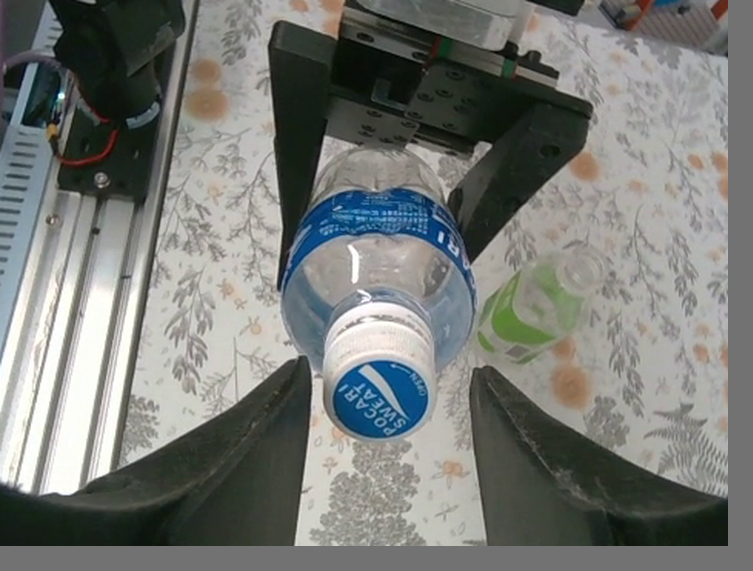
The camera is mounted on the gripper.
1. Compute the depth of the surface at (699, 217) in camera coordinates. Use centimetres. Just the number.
68.0
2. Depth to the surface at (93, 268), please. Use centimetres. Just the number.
50.6
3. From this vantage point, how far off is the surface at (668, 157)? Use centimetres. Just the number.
71.0
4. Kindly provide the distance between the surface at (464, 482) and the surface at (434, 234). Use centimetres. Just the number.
36.0
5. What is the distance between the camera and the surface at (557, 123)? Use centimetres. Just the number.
20.8
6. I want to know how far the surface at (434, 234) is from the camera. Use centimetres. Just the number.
18.9
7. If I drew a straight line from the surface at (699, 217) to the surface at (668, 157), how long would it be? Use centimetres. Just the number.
8.3
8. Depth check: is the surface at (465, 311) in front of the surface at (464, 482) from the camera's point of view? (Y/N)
Y.
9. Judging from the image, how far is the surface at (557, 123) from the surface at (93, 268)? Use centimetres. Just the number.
41.7
